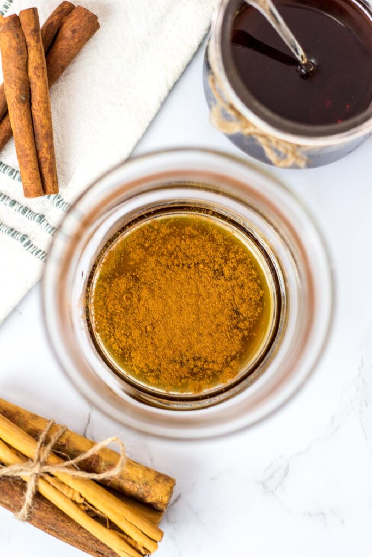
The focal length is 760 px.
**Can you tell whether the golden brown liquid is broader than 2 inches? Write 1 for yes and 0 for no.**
1

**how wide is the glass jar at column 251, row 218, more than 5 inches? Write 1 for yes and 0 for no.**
0

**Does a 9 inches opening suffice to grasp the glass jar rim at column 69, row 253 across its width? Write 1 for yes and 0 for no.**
1

